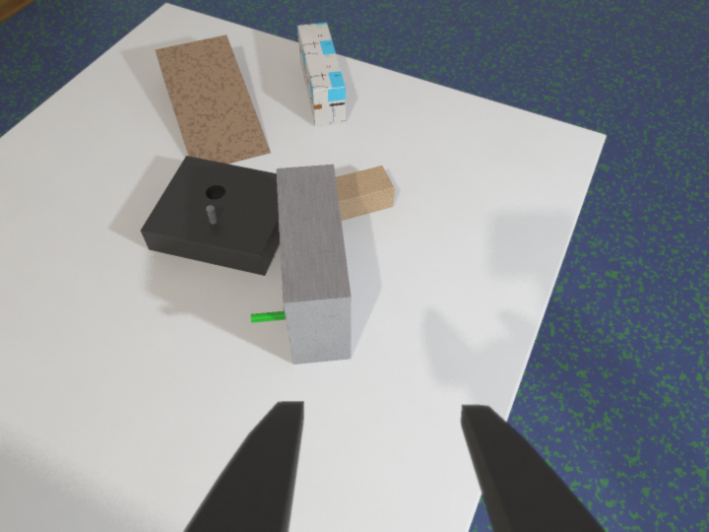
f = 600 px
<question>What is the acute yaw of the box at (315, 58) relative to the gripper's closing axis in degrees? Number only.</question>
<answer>78</answer>
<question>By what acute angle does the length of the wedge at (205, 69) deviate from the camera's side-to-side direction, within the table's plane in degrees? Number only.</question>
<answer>69</answer>
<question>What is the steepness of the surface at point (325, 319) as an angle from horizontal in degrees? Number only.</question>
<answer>90</answer>
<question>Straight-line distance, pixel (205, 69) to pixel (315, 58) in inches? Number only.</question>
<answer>4.3</answer>
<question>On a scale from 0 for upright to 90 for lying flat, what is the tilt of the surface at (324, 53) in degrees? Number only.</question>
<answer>90</answer>
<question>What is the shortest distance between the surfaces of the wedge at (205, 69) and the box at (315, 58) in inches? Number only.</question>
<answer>2.0</answer>
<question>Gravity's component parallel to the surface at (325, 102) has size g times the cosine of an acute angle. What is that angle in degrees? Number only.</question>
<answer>0</answer>
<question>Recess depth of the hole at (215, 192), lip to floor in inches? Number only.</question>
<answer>0.4</answer>
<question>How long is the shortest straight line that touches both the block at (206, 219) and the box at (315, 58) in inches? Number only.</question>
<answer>3.6</answer>
